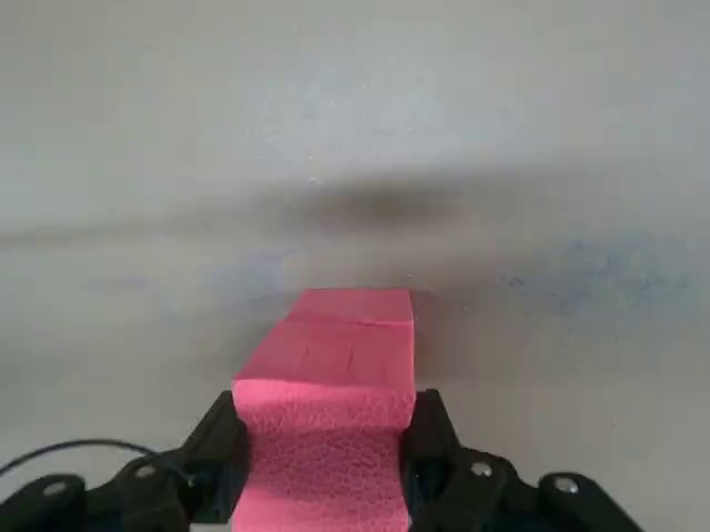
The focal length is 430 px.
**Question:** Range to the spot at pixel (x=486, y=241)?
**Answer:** about 243 millimeters

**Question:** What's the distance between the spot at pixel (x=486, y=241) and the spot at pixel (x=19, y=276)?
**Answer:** about 283 millimeters

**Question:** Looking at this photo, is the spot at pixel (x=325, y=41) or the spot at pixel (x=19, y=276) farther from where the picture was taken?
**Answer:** the spot at pixel (x=19, y=276)

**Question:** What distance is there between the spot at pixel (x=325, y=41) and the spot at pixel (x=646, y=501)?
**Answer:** about 343 millimeters

